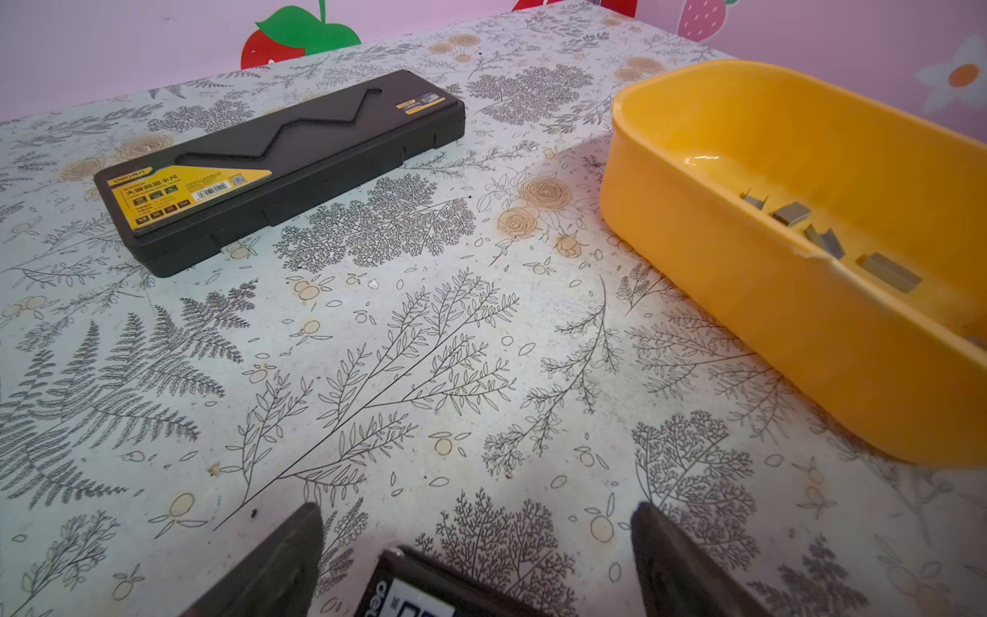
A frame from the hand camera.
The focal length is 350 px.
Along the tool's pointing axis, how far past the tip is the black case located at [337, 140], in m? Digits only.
0.219
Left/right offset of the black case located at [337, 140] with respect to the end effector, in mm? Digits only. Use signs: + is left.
100
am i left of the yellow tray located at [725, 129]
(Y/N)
Y
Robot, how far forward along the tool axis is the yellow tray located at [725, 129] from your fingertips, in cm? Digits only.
23.9
